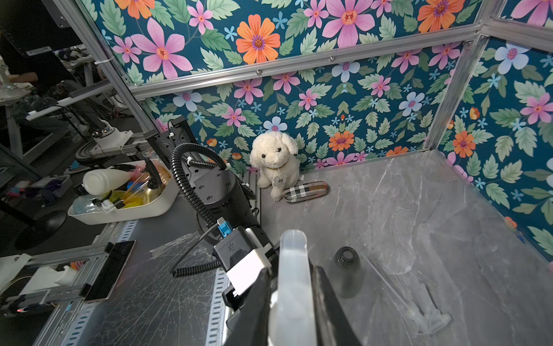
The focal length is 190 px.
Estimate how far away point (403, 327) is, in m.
0.428
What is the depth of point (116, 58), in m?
0.509
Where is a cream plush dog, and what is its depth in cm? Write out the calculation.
Position in the image: (273, 147)
Edges: (265, 132), (286, 188)
Span in the image = √((286 - 265)² + (188 - 132)²) = 60 px
Physical span ≈ 20.5 cm
Depth = focal length × physical span / span in the image = 190 × 20.5 / 60 = 64.9 cm
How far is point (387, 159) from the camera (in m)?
0.781
